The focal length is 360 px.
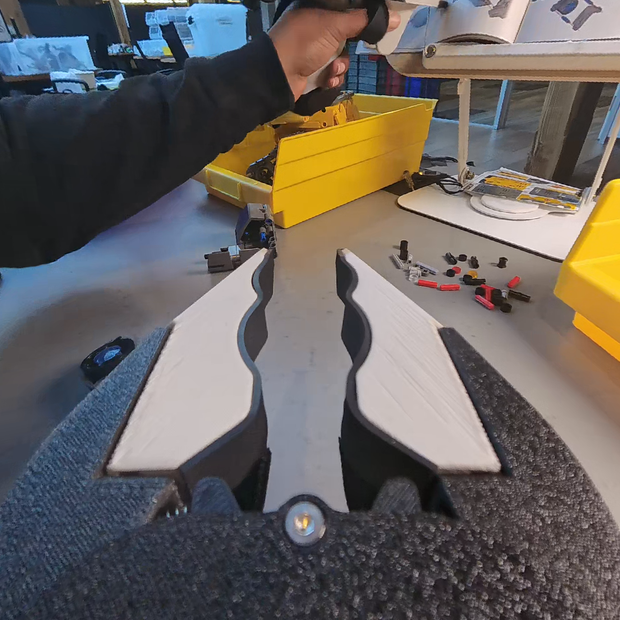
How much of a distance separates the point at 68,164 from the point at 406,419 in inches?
12.38

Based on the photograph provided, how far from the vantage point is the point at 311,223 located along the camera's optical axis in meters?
0.43

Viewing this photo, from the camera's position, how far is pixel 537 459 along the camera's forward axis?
0.07 m

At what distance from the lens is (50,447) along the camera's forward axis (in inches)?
2.64

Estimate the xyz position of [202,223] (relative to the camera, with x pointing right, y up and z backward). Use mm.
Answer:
(-135, 112, -447)

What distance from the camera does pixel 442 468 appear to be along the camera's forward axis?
65 millimetres

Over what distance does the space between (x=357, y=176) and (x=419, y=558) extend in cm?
45.6

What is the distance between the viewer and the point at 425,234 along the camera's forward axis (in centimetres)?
39.3

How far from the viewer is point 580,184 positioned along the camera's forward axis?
7.433ft

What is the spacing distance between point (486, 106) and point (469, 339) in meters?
5.58

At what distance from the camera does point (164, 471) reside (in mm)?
64

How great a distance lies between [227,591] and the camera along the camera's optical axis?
0.05 meters

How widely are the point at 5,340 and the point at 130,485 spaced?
1.006ft

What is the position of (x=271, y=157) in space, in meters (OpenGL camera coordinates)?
(-0.050, 0.202, -0.461)

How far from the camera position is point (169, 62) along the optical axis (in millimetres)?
3873

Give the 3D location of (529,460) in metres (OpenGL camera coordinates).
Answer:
(0.039, -0.026, -0.066)
